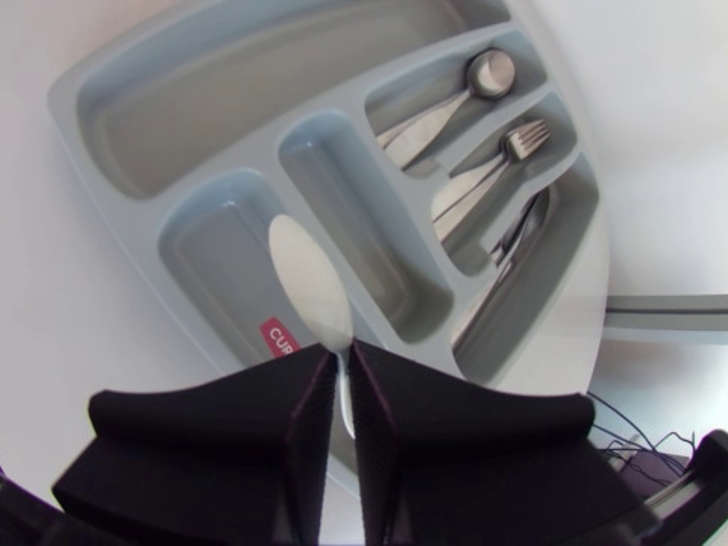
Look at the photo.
(1) Report the depth value at pixel <554, 85>. Give it in cm. Return JSON.
Solution: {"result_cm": 25.2}
(2) Measure how far pixel <575, 200> and pixel <476, 381> are from each other. Give it in cm. Return JSON.
Solution: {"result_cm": 22.8}
(3) Is it more than 20 centimeters from the camera to pixel <607, 197>? Return JSON.
Solution: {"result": true}
